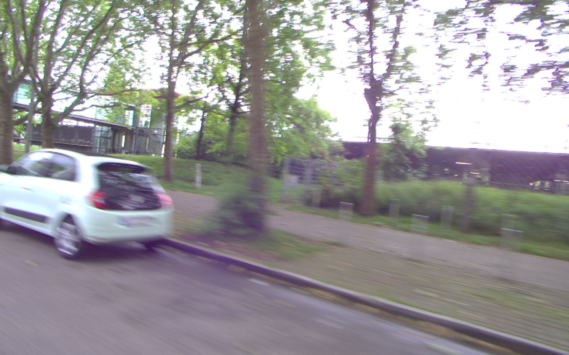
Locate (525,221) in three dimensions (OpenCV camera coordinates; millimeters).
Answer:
(8841, 1545, 13416)

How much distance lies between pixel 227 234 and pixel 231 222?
535 millimetres

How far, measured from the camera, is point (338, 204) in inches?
606

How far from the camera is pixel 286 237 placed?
7628 millimetres

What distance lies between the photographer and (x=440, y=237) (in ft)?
35.9

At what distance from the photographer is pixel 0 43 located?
14841 mm

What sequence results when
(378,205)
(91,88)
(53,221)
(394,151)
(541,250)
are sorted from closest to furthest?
(53,221)
(541,250)
(378,205)
(394,151)
(91,88)

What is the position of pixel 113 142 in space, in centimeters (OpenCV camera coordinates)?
(-2356, -471, 4990)

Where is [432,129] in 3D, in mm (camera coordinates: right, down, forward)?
(7243, -2269, 17835)

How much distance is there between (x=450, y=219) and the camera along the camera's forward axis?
44.1 feet

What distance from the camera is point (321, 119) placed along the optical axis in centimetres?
2595

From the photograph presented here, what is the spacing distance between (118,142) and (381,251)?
4866 cm

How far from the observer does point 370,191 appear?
44.0 ft

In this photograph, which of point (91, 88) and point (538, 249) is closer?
point (538, 249)

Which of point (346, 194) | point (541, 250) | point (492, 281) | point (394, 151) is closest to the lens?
point (492, 281)

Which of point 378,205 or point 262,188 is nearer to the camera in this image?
point 262,188

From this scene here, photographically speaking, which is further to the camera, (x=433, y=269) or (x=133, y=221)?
(x=433, y=269)

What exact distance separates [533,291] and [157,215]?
637 cm

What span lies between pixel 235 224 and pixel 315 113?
64.5 ft

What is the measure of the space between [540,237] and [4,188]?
14.3m

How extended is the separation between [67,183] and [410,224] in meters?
10.2

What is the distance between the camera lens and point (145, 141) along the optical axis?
46794 mm

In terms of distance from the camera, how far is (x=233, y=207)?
705 cm
